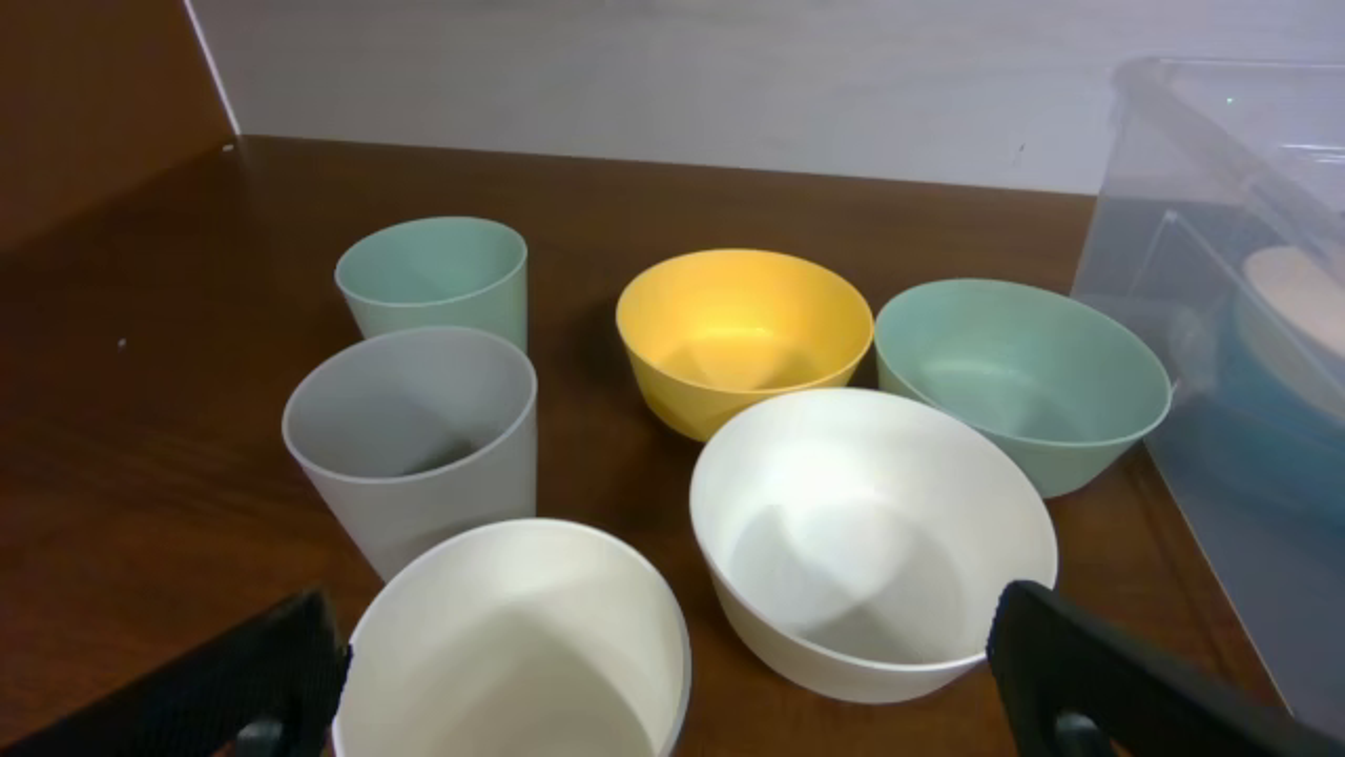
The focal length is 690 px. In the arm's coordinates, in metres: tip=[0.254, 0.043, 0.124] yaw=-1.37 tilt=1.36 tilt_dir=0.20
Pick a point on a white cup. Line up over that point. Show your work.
White cup: pixel (408, 423)
Where the gripper would land: below the picture
Gap right in the picture ≈ -0.100 m
Gap up in the picture ≈ 0.139 m
Picture right, in the arm's axes = (cos(yaw), sin(yaw)) = (cos(-1.37), sin(-1.37)) = (0.199, -0.980)
Picture up, in the arm's axes = (-sin(yaw), cos(yaw)) = (0.980, 0.199)
Move = gap right * picture right + gap up * picture up = -0.100 * (0.199, -0.980) + 0.139 * (0.980, 0.199) = (0.116, 0.126) m
Target = tip + move = (0.254, 0.043) + (0.116, 0.126) = (0.370, 0.169) m
Distance to move = sqrt(0.116^2 + 0.126^2) = 0.171 m
Lined up before moving (within 0.02 m)? 0.171 >= 0.02, so no
